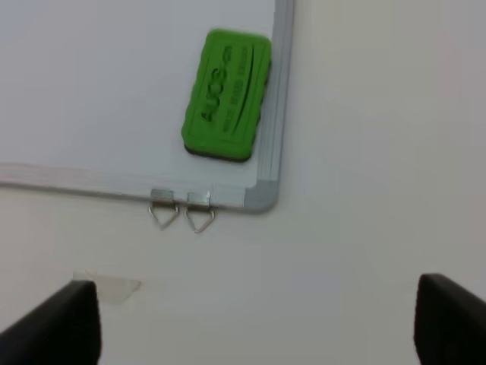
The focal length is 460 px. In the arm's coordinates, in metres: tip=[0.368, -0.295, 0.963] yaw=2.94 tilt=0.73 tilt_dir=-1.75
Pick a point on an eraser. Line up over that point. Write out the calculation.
Eraser: at (226, 94)
Going straight down, the gripper lands at: (244, 328)
Offset right in the image ≈ -0.014 m
Offset up in the image ≈ 0.185 m
Image right, in the arm's axes = (cos(yaw), sin(yaw)) = (cos(2.94), sin(2.94)) = (-0.980, 0.200)
Image up, in the arm's axes = (-sin(yaw), cos(yaw)) = (-0.200, -0.980)
Move = offset right * image right + offset up * image up = -0.014 * (-0.980, 0.200) + 0.185 * (-0.200, -0.980) = (-0.023, -0.184) m
Target = tip + move = (0.368, -0.295) + (-0.023, -0.184) = (0.345, -0.479) m
Length of the move = sqrt((-0.023)^2 + (-0.184)^2) = 0.185 m
Lined up before the move (within 0.02 m)? 0.185 >= 0.02, so no
